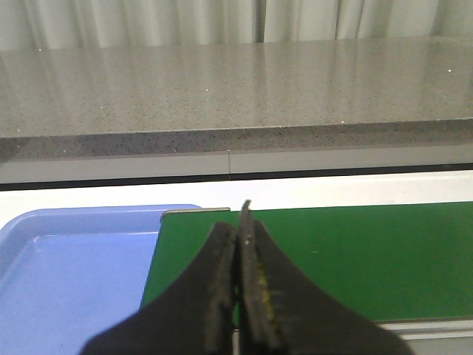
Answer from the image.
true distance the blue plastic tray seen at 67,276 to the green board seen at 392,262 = 0.358 m
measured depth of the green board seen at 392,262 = 0.340 m
